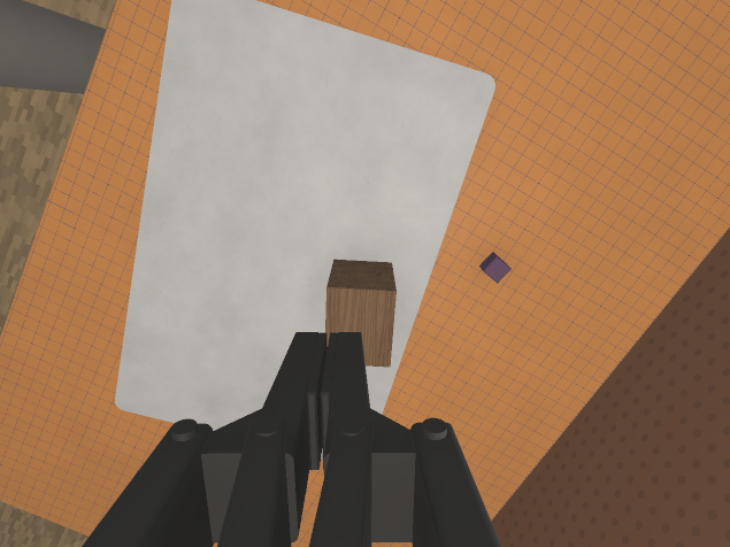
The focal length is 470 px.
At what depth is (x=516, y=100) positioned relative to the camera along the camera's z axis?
0.453 m

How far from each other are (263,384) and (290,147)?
10.63 inches

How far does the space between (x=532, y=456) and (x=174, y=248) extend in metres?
0.486

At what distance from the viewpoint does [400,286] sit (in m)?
0.510

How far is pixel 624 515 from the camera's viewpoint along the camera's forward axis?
0.684 metres

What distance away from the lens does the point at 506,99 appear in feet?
1.485

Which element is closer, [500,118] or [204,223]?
[500,118]

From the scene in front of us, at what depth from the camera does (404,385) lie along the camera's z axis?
0.550 metres

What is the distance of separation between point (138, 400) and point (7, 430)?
6.82 inches

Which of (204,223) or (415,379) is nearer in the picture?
(204,223)

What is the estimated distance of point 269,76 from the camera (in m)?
0.446

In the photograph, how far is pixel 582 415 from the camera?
86.1 centimetres

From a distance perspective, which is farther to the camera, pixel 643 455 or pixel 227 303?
pixel 643 455

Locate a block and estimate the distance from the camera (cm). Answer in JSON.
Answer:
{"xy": [363, 306], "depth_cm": 42.1}

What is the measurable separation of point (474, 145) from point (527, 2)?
131 mm

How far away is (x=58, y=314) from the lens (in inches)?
20.70

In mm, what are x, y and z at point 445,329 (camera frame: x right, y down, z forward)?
(90, 62, 527)

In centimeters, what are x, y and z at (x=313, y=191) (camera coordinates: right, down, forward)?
(-5.3, -8.4, 47.9)
